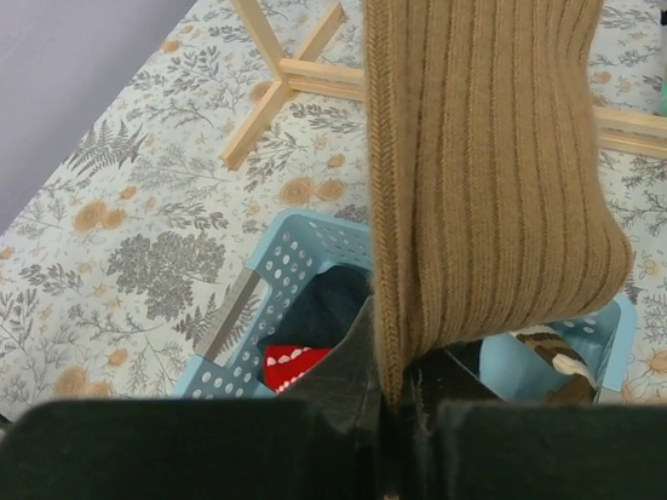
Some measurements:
distance camera to the surface at <412, 147>	9.0 centimeters
est. distance the tan ribbed sock near <483, 132> to the surface at <132, 216>	61.9 centimeters
deeper of the surface at <318, 440> and the tan ribbed sock near <483, 132>	the tan ribbed sock near <483, 132>
the surface at <27, 435> camera distance	3.6 centimeters
the surface at <653, 63> distance from viewpoint	50.1 centimeters
measured depth of the surface at <132, 216>	65.5 centimeters
sensor-to-surface at <58, 16> distance	75.1 centimeters
